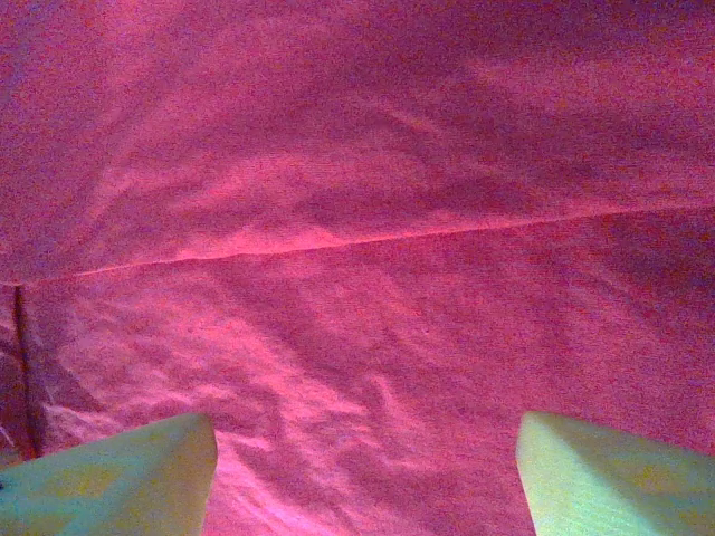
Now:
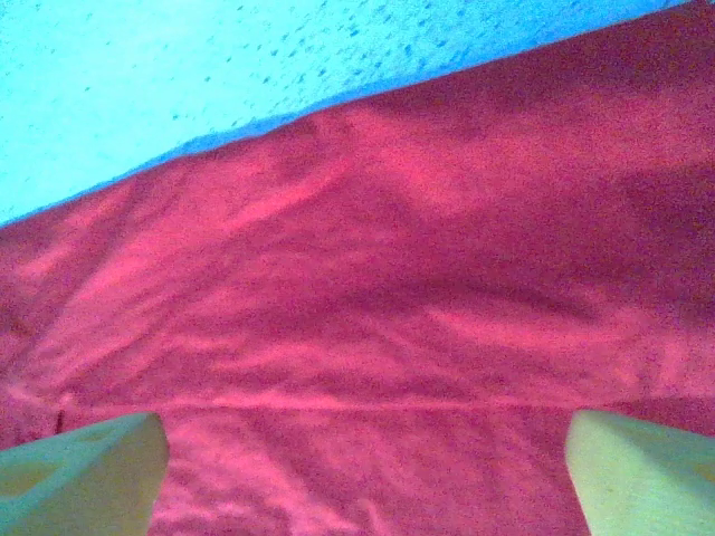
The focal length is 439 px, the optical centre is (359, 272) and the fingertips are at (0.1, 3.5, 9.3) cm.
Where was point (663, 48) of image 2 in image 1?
out of view
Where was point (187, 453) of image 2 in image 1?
[156, 326]
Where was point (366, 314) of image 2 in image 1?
[371, 95]
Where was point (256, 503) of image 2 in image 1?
[240, 383]
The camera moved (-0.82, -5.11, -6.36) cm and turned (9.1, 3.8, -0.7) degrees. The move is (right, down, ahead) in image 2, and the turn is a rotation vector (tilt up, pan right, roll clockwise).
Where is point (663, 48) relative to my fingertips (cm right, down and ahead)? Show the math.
Match in image 1: out of view, so can't triangulate
Depth by eye ~ 14.9 cm
Right of the camera ~ 10.5 cm
Down from the camera ~ -7.7 cm
Offset = (right, down, depth) - fingertips = (10.5, -7.7, 14.9) - (0.1, 3.5, 9.3) = (10.4, -11.2, 5.6) cm
Is that point where the fingertips would close? no
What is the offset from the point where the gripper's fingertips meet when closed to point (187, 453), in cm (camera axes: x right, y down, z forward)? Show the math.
Match in image 1: (156, 326)
Lens distortion: small
With the camera's turn undone = (156, 326) rotated by (-9.1, -3.8, 0.7) degrees = (111, 399)
Disparity in x = 111 - 187 = -76 px
Pixels from centre = 111 - 359 = -248 px
Depth = (focal length * move right - pixels from centre * move ahead) / disparity = (439 * (-0.82) - (-248) * (-6.36)) / (-76) = (-359.98 - 1577.28) / (-76) = -1937.26 / (-76) = 25.5 cm
Right of the camera ~ -10.1 cm
Down from the camera ~ 10.7 cm
Offset = (right, down, depth) - fingertips = (-10.1, 10.7, 25.5) - (0.1, 3.5, 9.3) = (-10.2, 7.2, 16.2) cm
Is that point where the fingertips would close? no
